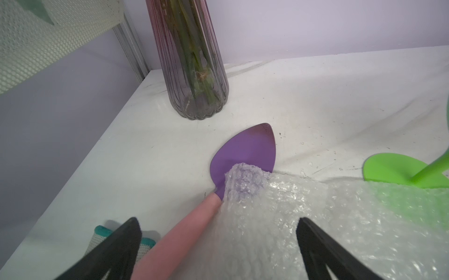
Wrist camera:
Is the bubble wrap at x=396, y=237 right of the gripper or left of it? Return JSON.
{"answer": "right"}
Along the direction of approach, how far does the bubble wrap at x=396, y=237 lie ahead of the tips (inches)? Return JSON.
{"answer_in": 0.8}
